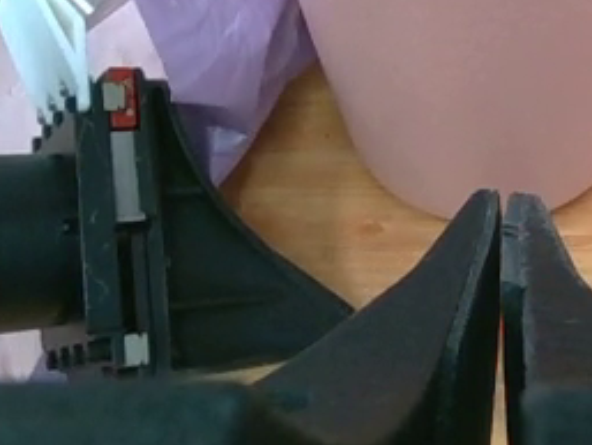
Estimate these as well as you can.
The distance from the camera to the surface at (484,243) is 12 centimetres.
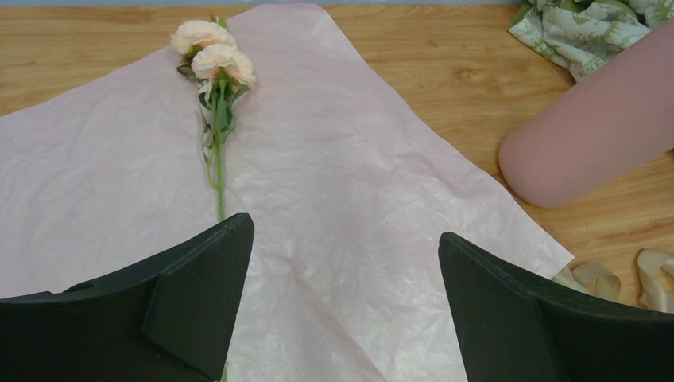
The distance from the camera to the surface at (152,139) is 40 centimetres.
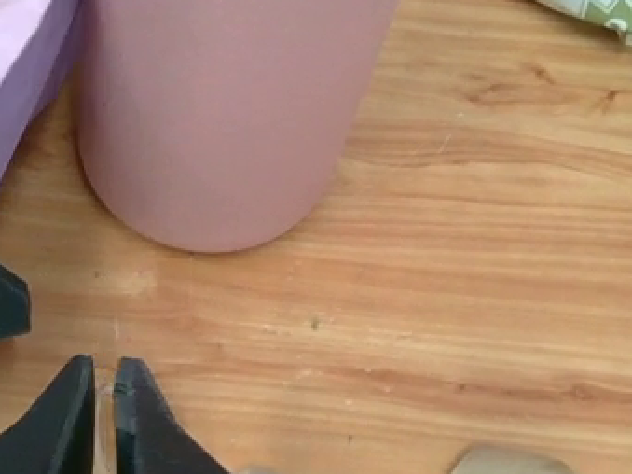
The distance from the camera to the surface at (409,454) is 36 centimetres.
